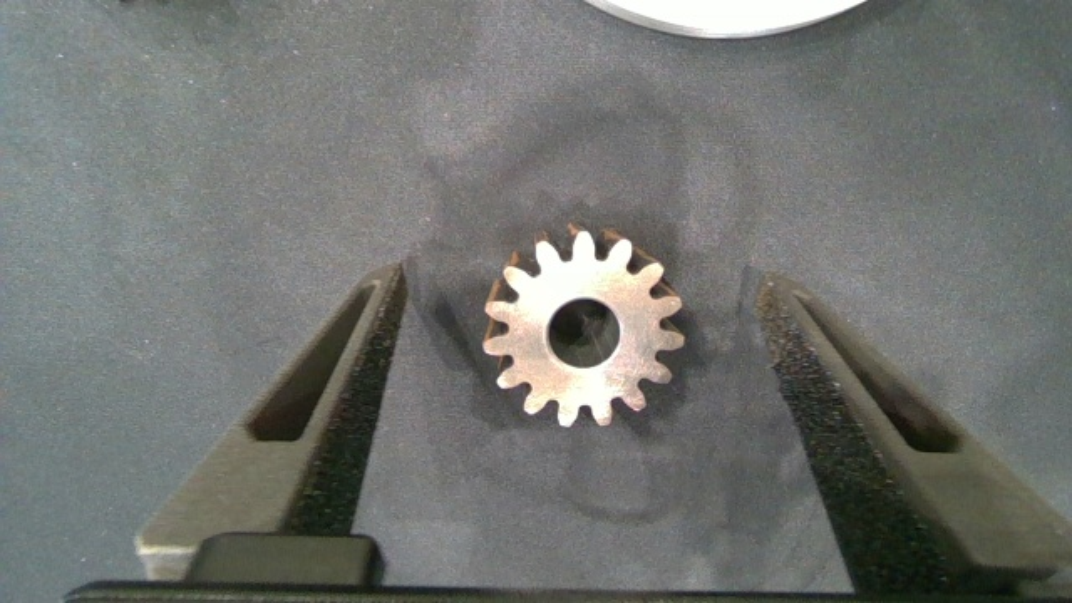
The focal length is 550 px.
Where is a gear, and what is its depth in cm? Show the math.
Location: (575, 350)
Edge pixels: (526, 409), (638, 250)
Apparent size = √((638 - 526)² + (409 - 250)²) = 194 px
Actual size ≈ 4.3 cm
Depth = focal length × actual size / apparent size = 550 × 4.3 / 194 = 12.2 cm
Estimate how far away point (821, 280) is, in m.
0.136
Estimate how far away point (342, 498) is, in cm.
8.1
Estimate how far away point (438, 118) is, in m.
0.125
